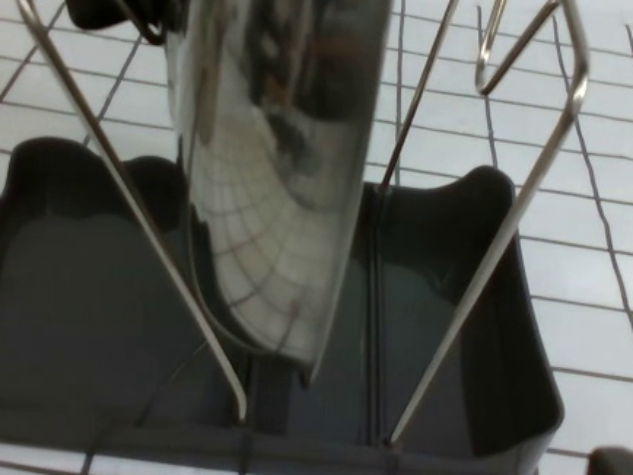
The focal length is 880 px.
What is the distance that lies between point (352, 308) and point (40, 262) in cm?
12.3

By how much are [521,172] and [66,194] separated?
21.8 centimetres

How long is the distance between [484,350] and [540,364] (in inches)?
1.73

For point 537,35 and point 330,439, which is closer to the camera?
point 330,439

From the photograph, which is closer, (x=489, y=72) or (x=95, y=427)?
(x=95, y=427)

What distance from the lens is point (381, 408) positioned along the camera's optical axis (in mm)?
313

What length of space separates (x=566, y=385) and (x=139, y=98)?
244 mm

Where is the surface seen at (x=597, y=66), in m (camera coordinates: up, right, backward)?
(0.100, 0.165, -0.532)

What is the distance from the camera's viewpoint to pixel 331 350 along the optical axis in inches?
13.01

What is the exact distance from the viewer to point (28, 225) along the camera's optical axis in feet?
1.167

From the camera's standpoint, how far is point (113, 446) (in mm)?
275

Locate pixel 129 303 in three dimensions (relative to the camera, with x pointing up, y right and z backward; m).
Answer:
(-0.025, -0.071, -0.332)

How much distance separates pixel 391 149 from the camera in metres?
0.440

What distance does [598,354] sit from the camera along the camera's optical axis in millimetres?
351

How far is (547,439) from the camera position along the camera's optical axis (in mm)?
274

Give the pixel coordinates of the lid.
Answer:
(272, 124)

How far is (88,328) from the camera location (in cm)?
32.0

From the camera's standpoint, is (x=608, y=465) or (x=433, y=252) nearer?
(x=608, y=465)
